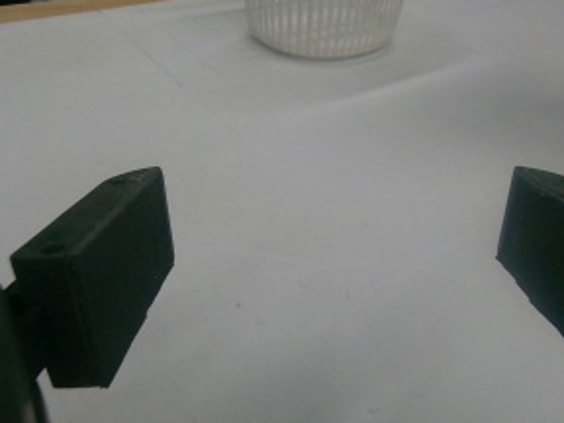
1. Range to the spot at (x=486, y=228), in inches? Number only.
7.9
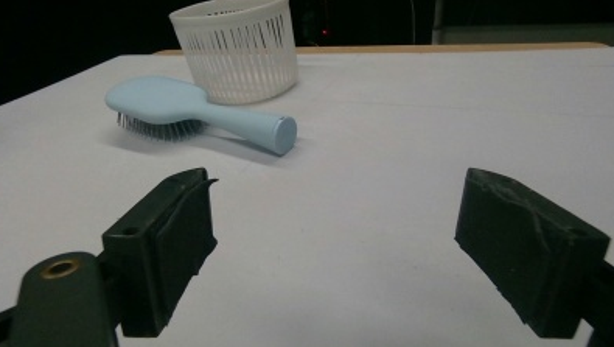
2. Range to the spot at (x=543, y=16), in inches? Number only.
54.7
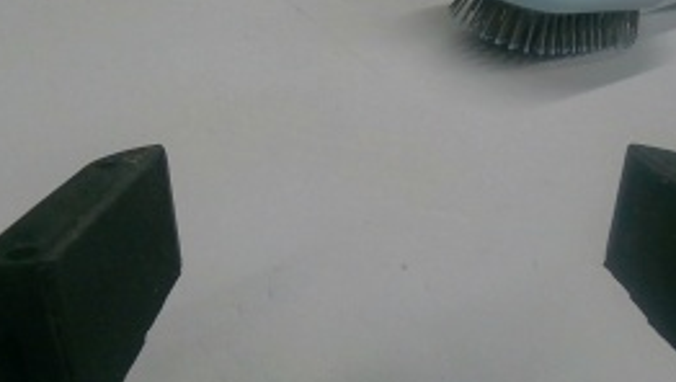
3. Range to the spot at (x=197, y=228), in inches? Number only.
7.2
